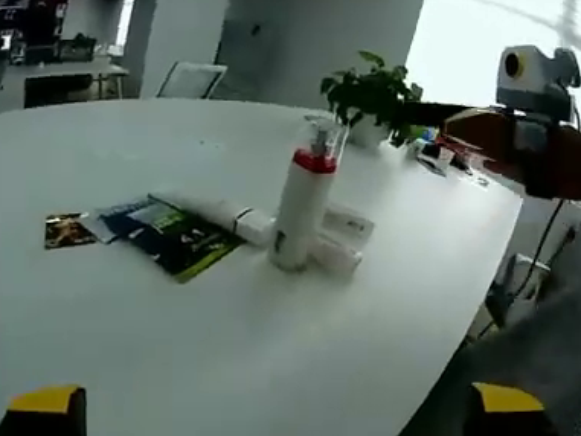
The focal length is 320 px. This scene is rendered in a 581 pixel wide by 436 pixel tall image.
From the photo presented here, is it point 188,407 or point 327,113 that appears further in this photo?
point 327,113

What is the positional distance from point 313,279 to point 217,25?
309.5 cm

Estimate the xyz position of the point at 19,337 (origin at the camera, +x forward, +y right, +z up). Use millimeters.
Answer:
(178, -221, -92)

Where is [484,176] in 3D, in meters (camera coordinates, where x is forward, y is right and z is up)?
(1.578, 1.097, 0.258)

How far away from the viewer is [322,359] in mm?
258

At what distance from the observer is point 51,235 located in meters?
0.294

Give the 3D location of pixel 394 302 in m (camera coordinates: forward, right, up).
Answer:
(0.355, 0.123, -0.097)

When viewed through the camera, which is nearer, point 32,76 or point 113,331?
point 113,331

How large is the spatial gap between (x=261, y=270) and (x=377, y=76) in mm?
891

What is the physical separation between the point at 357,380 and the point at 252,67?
3.559m

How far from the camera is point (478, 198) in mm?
991

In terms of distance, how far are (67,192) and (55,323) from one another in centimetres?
24.7

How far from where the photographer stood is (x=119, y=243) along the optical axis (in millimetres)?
320

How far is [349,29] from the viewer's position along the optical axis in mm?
2515

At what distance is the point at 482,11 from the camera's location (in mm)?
1774

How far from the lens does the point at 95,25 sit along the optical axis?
4591 millimetres

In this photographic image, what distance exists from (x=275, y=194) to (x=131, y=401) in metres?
0.405

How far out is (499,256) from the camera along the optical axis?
0.578 meters

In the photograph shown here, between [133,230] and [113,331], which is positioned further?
[133,230]

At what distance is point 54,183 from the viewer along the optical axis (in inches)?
15.41

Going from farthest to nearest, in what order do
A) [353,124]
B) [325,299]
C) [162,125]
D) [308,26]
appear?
[308,26] > [353,124] > [162,125] > [325,299]

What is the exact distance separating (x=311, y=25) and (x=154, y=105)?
2.422 meters

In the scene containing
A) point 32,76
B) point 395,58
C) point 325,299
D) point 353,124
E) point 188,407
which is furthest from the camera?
point 395,58
